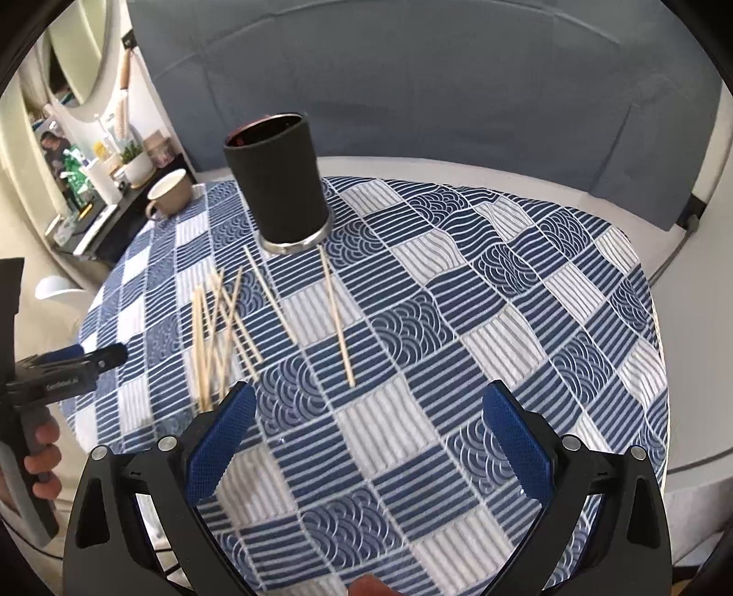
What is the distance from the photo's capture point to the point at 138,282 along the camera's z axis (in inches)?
15.23

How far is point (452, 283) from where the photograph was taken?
31.6cm

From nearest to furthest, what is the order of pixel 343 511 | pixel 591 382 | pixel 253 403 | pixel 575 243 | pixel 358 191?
1. pixel 253 403
2. pixel 343 511
3. pixel 591 382
4. pixel 575 243
5. pixel 358 191

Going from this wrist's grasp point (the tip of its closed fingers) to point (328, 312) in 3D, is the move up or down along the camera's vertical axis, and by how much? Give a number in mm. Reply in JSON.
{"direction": "up", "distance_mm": 27}

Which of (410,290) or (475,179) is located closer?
(410,290)

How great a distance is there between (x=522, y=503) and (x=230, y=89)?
0.757 m

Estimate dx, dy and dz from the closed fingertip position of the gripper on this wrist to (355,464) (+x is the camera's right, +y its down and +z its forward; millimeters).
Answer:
(-10, 106, 93)

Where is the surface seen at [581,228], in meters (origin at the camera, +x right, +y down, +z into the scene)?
(0.329, -0.116, 0.328)

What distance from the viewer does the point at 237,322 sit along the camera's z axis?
0.315 metres

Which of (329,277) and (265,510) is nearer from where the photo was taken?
(265,510)

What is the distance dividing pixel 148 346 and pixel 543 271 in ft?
1.810

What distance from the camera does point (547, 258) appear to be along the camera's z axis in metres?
0.322

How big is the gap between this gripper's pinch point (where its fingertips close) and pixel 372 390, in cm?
13.8

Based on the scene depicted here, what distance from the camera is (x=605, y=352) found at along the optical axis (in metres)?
0.240

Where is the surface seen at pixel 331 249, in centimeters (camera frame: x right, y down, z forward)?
(-4.5, -7.2, 36.5)

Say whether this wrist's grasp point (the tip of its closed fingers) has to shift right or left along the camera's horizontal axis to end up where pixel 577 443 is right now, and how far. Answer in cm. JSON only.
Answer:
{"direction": "right", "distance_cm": 6.4}

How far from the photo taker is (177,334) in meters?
0.319

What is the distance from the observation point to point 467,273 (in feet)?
1.060

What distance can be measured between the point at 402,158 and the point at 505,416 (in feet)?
1.596

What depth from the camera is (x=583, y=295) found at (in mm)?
283

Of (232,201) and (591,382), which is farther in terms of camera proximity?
(232,201)

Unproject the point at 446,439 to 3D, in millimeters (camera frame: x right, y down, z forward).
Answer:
(73, 121, 226)

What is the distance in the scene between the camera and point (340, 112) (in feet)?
1.352

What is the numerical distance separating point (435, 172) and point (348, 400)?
40.6cm

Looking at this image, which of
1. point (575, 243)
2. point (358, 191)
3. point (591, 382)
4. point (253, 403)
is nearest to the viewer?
point (253, 403)

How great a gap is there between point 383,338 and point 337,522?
18.8 centimetres

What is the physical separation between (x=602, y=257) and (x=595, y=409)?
23.7 centimetres
